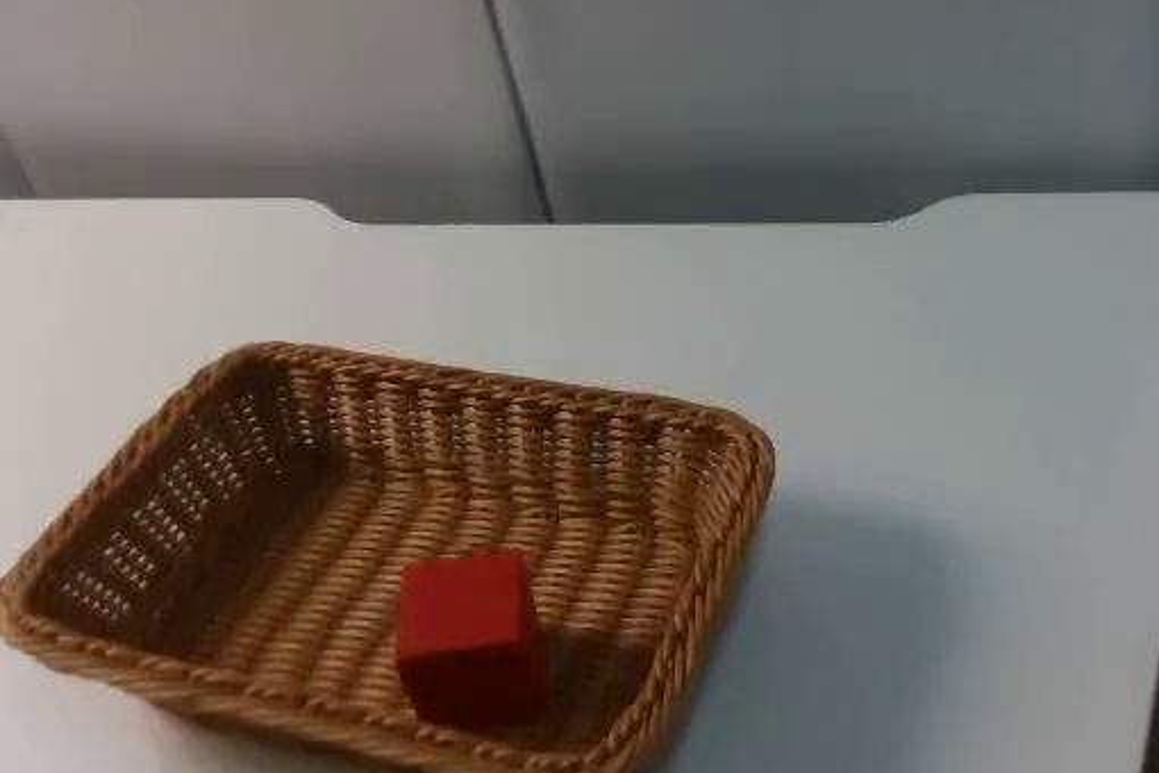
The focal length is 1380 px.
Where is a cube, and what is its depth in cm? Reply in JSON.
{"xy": [471, 633], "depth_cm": 55.4}
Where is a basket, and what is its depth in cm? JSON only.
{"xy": [298, 696], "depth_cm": 53.7}
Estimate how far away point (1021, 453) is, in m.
0.678
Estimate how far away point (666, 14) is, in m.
0.824
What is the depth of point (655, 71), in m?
0.851
